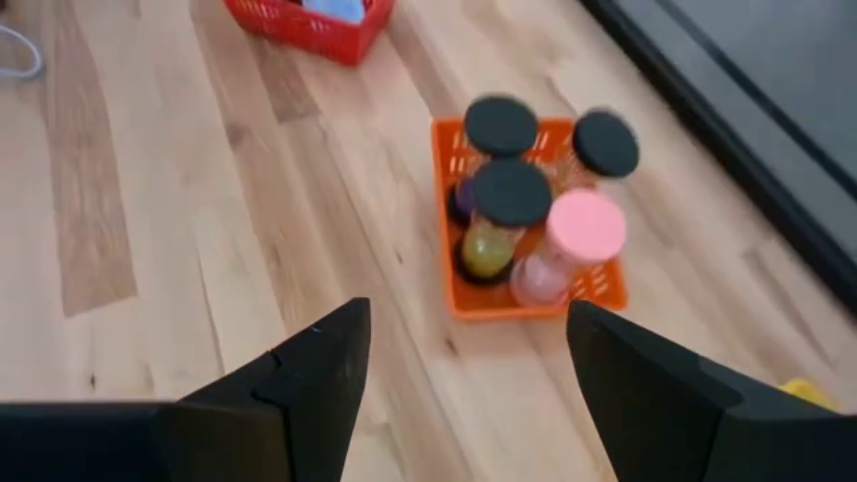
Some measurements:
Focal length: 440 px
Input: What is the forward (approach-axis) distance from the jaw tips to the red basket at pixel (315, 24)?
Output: That'd be 32.9 cm.
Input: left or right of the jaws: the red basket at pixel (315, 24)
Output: Going by the photo, left.
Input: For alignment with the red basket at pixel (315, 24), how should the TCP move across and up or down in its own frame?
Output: It's 11.1 cm to the left and 10.2 cm up in the gripper's frame.
